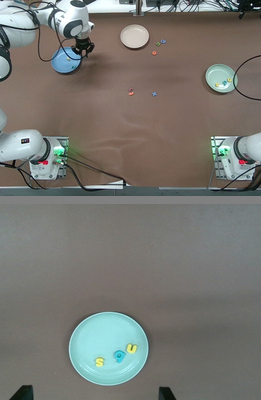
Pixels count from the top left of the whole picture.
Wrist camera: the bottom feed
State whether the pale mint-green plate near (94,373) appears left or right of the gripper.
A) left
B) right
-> A
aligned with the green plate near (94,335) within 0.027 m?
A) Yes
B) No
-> B
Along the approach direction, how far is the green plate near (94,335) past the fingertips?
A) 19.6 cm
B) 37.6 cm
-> B
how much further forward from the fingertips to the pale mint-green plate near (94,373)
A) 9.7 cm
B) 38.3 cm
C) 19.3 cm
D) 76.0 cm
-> B
